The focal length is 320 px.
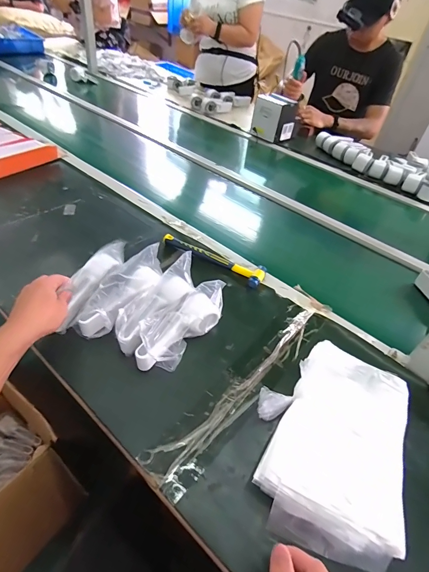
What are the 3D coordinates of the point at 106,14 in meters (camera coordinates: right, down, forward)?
(-0.669, -1.676, 1.979)

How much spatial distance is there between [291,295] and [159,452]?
39.2 centimetres

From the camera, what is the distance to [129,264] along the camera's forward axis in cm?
56.2

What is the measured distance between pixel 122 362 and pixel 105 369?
0.028 m

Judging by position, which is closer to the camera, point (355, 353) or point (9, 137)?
point (355, 353)

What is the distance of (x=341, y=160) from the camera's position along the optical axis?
4.018ft

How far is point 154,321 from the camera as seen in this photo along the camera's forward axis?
50.2cm

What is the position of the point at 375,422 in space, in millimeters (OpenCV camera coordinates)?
(218, 186, 436)

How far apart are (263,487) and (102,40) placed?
2.701 meters

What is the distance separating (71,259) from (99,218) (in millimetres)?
140

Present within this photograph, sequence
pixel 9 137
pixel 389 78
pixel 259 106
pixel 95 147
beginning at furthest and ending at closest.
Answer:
1. pixel 95 147
2. pixel 389 78
3. pixel 259 106
4. pixel 9 137

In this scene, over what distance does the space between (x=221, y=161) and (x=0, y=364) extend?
2.012 metres

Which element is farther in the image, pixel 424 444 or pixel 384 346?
pixel 384 346

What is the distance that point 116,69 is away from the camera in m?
1.764

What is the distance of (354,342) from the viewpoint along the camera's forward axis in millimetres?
570

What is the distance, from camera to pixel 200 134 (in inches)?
79.80

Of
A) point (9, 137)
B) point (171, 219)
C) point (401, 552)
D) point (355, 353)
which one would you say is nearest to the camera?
point (401, 552)

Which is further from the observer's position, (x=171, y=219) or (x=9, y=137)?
(x=9, y=137)

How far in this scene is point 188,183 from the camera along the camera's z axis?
220.5 cm

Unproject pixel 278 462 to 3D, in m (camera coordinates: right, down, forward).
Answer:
(0.078, 0.214, 0.389)

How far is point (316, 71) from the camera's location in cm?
153.5

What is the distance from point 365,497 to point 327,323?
28.9 cm

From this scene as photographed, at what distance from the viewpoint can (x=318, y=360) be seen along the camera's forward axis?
483mm
